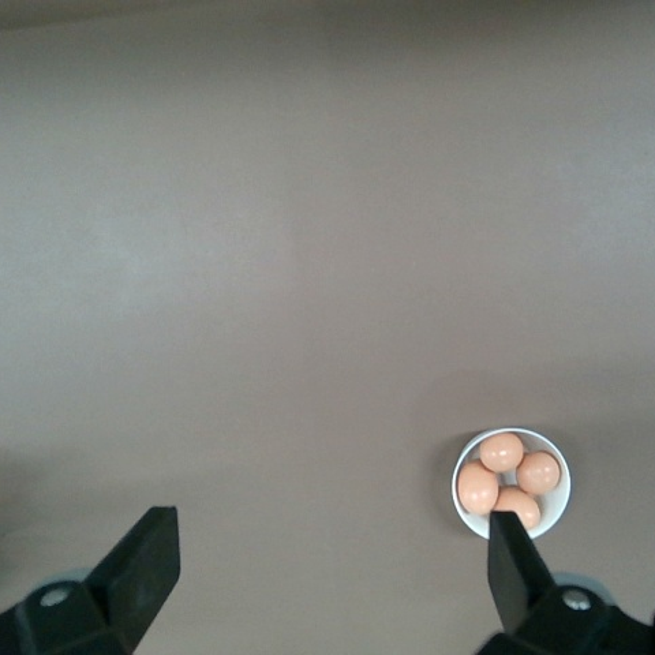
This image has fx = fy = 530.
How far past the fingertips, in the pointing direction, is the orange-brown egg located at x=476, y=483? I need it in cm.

Approximately 34.7 cm

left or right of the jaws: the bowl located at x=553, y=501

Right

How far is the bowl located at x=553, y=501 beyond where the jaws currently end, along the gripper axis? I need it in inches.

Approximately 14.0 in

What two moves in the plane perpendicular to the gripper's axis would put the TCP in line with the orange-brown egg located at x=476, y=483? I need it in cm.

11.8 cm to the right, 13.5 cm down

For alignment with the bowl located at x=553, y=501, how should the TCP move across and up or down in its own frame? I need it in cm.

19.8 cm to the right, 15.8 cm down

